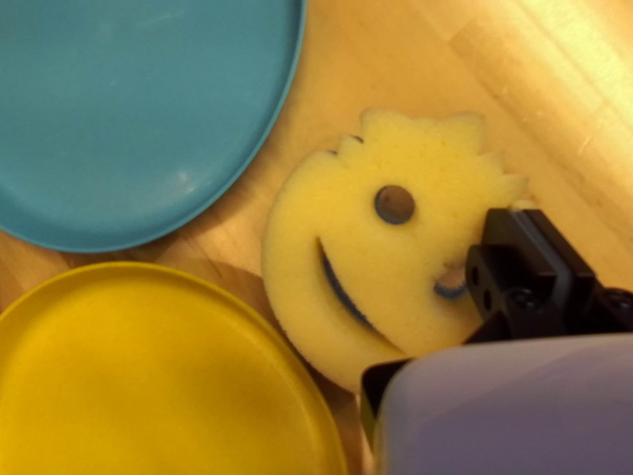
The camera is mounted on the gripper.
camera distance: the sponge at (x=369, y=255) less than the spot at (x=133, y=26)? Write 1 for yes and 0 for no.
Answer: 1
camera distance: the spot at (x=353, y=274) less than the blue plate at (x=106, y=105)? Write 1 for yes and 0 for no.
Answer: 1
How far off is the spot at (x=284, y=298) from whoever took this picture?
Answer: Roughly 17.0 centimetres.
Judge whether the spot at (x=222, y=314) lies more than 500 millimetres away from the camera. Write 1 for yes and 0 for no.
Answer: 0
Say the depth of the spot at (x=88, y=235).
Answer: Maybe 27.7 centimetres.
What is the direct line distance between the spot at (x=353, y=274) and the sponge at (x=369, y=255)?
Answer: Roughly 0.9 centimetres in a straight line.
